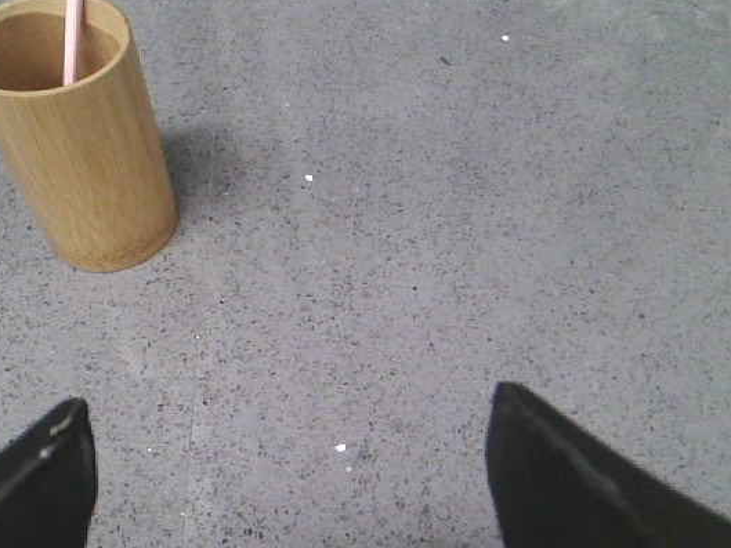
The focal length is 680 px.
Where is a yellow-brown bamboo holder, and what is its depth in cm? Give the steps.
Pixel: (79, 144)
Edge pixels: (8, 165), (147, 92)
Apparent size = sqrt((147 - 8)^2 + (165 - 92)^2) = 157 px
Actual size: about 7.5 cm
Depth = focal length * actual size / apparent size = 680 * 7.5 / 157 = 32.5 cm
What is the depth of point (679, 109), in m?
0.462
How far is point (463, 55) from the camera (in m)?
0.507
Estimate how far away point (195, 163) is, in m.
0.447
